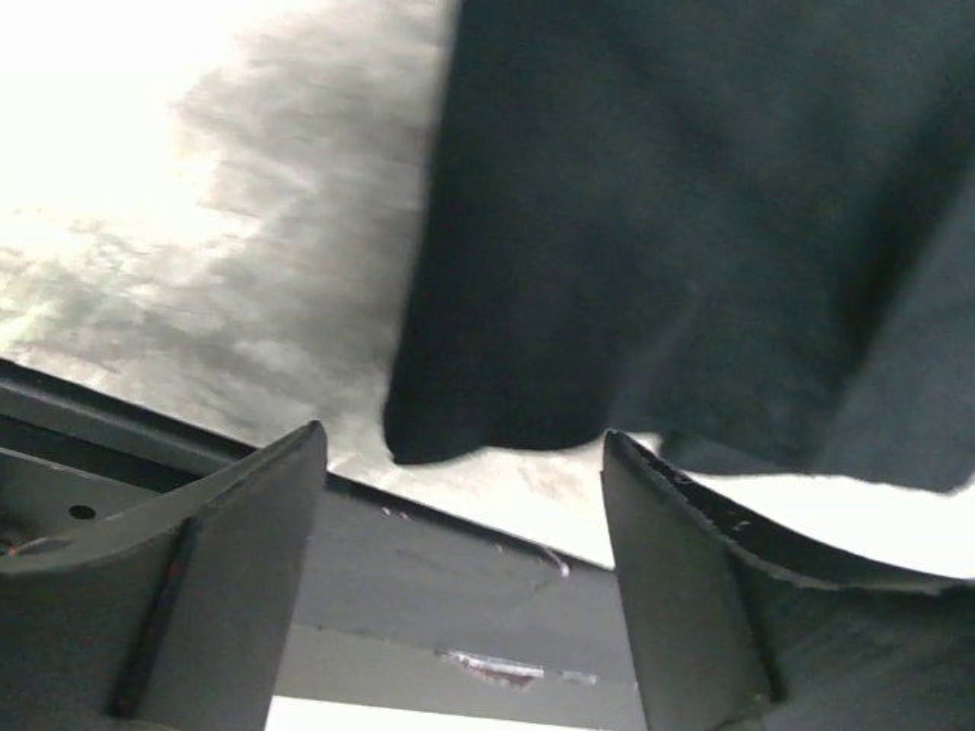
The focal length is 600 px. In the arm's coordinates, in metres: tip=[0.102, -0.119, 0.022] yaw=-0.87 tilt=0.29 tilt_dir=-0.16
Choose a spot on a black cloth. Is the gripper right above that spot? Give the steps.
Black cloth: pixel (698, 232)
Spot straight below the gripper: (451, 398)
Gap right in the image: about 0.061 m
Gap up in the image: about 0.043 m
Image right, in the arm's axes = (cos(yaw), sin(yaw)) = (cos(-0.87), sin(-0.87)) = (0.645, -0.764)
Image up, in the arm's axes = (-sin(yaw), cos(yaw)) = (0.764, 0.645)
Move = gap right * image right + gap up * image up = 0.061 * (0.645, -0.764) + 0.043 * (0.764, 0.645) = (0.072, -0.019) m
New position = tip + move = (0.102, -0.119) + (0.072, -0.019) = (0.174, -0.138) m
Distance to move = sqrt(0.072^2 + (-0.019)^2) = 0.074 m
Lined up (within 0.02 m)? 0.074 >= 0.02, so no
